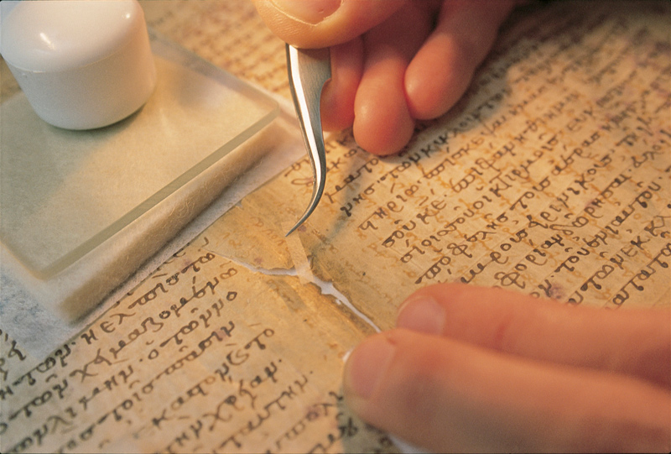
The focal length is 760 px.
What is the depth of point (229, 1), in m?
0.248
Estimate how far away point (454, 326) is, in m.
0.147
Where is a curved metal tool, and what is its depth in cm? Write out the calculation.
Location: (309, 112)
Edge pixels: (307, 49), (309, 216)
Size in pixels = √((309 − 307)² + (216 − 49)²) = 167 px
Physical size ≈ 4.0 cm
Distance from the camera = focal length × physical size ÷ size in pixels = 760 × 4.0 ÷ 167 = 18.2 cm
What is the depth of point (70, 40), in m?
0.174
